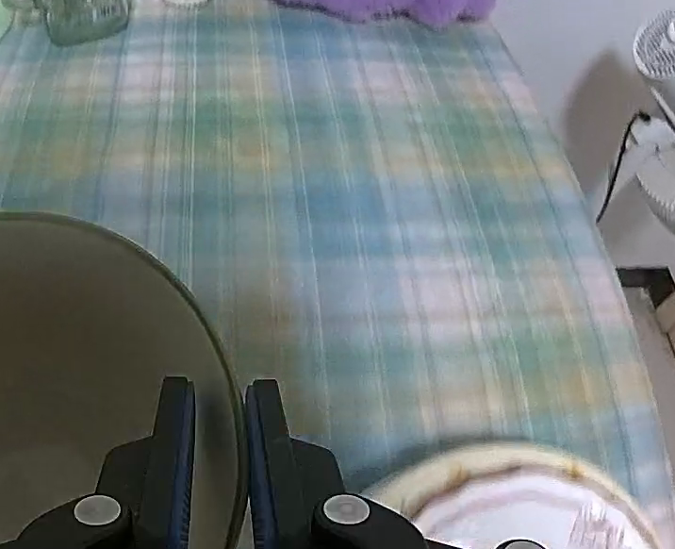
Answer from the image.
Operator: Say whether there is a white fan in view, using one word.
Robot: Yes
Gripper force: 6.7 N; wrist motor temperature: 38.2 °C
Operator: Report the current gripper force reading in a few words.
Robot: 6.7 N
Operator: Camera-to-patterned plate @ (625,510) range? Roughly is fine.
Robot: 240 mm
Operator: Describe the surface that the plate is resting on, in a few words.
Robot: A table with a plaid cloth
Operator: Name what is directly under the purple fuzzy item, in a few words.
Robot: The checked tablecloth
